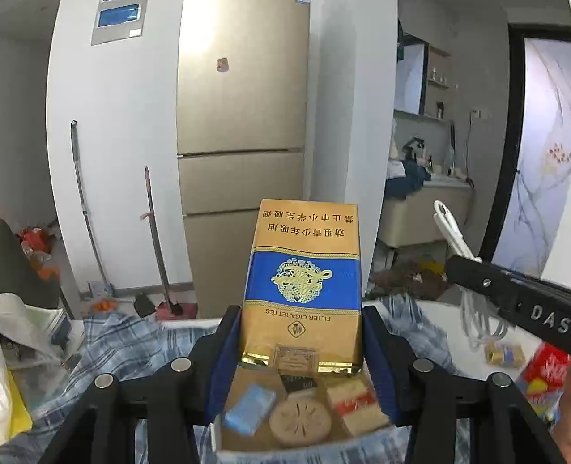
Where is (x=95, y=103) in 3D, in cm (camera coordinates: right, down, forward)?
(-109.1, -73.8, 116.5)

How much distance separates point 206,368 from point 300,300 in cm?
4.9

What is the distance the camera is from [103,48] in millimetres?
1041

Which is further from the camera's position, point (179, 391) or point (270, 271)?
point (270, 271)

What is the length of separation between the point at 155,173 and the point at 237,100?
75.3 centimetres

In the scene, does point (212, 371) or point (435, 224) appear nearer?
point (212, 371)

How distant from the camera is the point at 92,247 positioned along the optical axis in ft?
4.803

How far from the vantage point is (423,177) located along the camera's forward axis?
1.391m

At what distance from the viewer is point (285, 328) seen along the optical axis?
10.4 centimetres

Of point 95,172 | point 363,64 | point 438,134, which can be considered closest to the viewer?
point 363,64

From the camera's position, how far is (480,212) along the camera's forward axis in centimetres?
171.2

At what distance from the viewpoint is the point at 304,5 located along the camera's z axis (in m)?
0.857

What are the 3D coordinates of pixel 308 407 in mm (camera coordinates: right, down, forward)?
(28, 239, 320)

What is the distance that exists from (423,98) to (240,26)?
58.51 inches

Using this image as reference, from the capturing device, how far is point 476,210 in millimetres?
1749

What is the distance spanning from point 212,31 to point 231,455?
47.31 inches

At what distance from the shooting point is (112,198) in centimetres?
141.1
